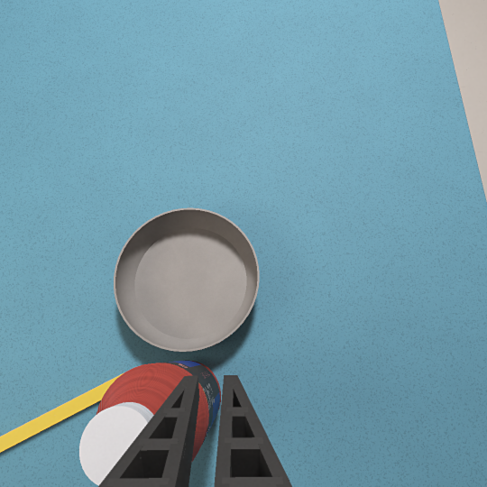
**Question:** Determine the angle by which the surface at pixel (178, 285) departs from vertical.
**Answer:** 90 degrees

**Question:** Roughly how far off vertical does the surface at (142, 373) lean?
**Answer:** 26 degrees

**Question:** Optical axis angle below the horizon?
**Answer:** 73 degrees

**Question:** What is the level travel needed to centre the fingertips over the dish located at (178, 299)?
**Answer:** 8.8cm

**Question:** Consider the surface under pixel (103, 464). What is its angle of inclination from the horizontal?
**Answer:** 0 degrees

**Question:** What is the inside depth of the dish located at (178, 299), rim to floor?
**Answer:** 2.5cm

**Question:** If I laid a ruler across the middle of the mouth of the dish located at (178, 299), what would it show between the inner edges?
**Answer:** 12.7cm

